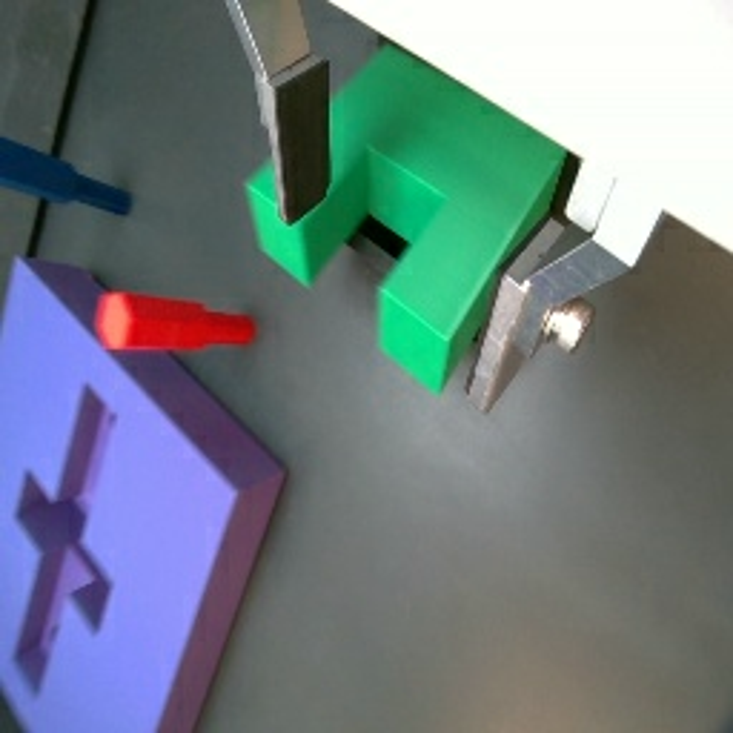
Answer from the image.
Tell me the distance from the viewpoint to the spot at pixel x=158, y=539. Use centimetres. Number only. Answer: 27.1
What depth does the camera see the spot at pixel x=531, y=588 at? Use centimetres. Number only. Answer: 23.4
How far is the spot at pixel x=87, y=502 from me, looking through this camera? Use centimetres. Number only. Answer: 36.2
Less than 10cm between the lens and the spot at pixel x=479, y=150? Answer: nope
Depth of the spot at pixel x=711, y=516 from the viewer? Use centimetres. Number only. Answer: 20.2
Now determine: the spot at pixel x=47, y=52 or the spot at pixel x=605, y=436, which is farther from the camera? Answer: spot at pixel x=47, y=52
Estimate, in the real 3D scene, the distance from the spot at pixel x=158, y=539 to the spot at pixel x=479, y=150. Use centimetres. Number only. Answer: 24.2
